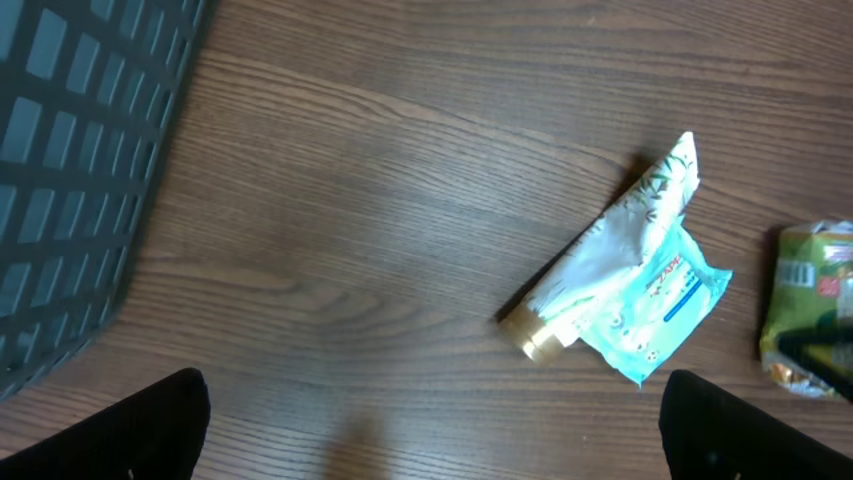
The barcode at pixel (795, 272) lies at roughly 0.357 meters from the camera.
The side offset from the fingertips to the barcode at pixel (795, 272) works out to 0.306 meters right.
